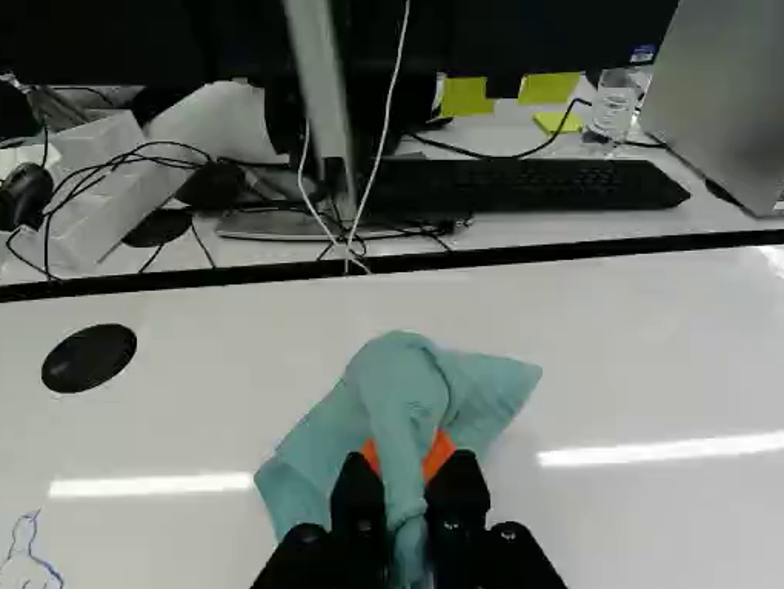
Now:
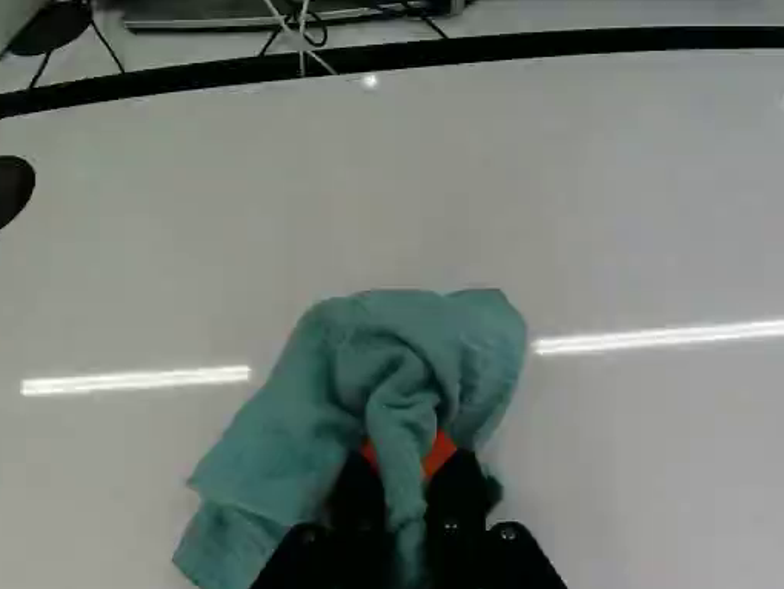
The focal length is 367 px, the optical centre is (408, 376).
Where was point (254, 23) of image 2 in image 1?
[313, 238]
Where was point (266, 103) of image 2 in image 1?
[318, 294]
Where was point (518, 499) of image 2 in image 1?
out of view
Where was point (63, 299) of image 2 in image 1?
[148, 442]
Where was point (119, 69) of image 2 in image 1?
[210, 265]
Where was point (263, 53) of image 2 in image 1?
[319, 258]
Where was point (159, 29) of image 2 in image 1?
[242, 237]
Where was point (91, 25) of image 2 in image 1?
[191, 228]
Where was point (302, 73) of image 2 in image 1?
[346, 272]
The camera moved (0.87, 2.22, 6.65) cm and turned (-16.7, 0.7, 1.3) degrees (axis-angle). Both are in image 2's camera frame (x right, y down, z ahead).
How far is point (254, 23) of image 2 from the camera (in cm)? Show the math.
In image 1: (313, 238)
Lens distortion: too large to triangulate
Depth by eye ≈ 32.5 cm
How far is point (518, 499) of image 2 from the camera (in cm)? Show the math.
In image 1: out of view, so can't triangulate
Depth by eye ≈ 20.0 cm
